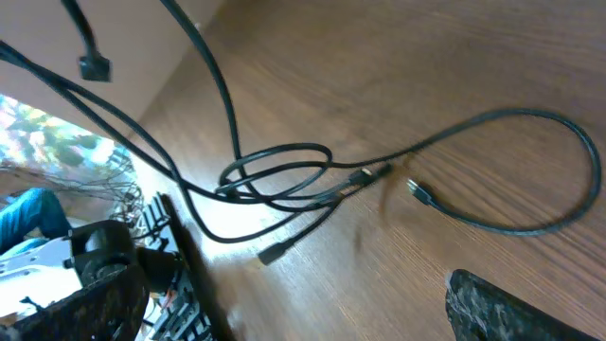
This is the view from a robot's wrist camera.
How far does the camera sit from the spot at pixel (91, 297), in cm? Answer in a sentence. The distance from the camera to the spot at pixel (91, 297) is 7.0 centimeters.
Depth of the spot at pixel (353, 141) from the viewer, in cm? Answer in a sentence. The camera's distance to the spot at pixel (353, 141) comes out to 40.8 centimeters.
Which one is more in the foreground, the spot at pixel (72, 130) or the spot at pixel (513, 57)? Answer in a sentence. Of the spot at pixel (513, 57) and the spot at pixel (72, 130), the one nearer the lens is the spot at pixel (513, 57).
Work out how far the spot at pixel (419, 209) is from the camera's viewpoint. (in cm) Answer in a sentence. From the lens, the spot at pixel (419, 209) is about 32.6 centimeters away.
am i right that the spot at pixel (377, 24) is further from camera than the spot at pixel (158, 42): no
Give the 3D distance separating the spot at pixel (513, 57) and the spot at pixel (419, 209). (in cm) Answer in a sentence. The direct distance between the spot at pixel (513, 57) and the spot at pixel (419, 209) works out to 19.3 centimeters.
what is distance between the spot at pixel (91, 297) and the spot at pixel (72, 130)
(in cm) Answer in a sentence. From the spot at pixel (91, 297) to the spot at pixel (72, 130) it is 268.1 centimeters.
